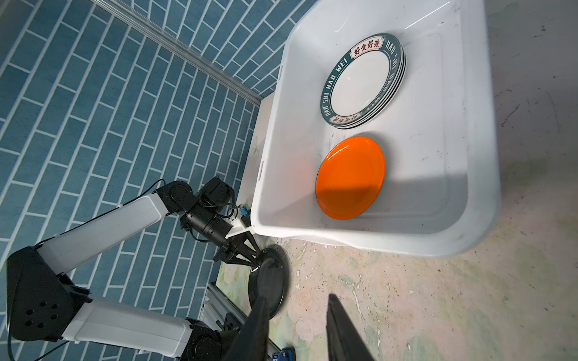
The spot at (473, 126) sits 0.150 m from the camera.
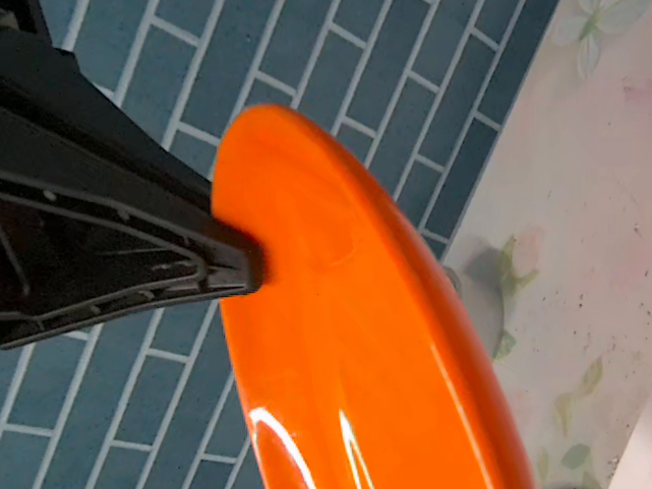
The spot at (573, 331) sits 0.484 m from the camera.
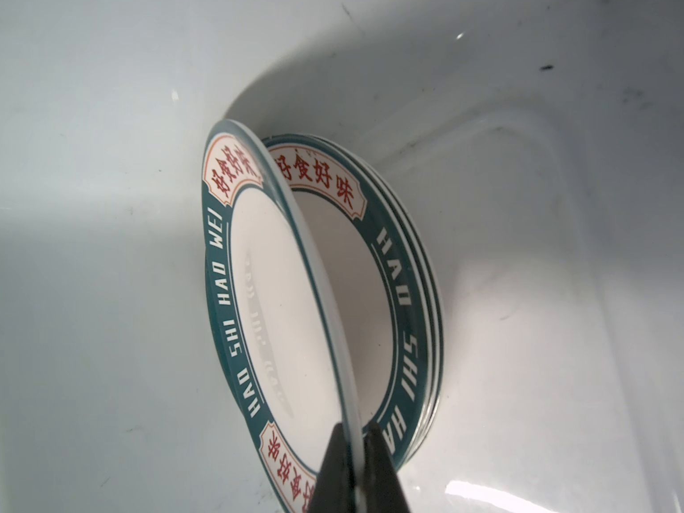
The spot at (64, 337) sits 0.176 m from the camera.
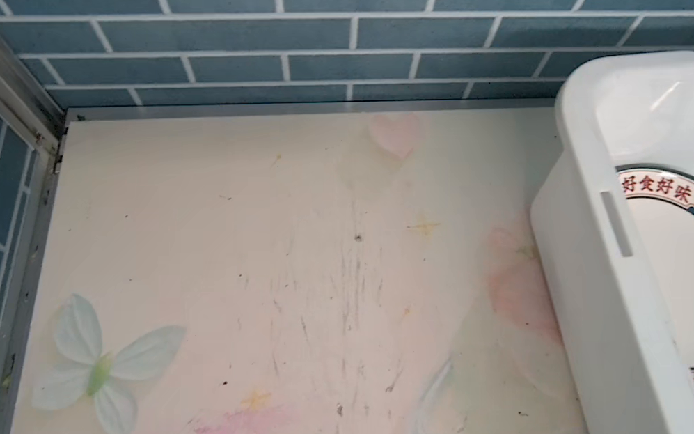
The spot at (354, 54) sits 0.440 m from the camera.
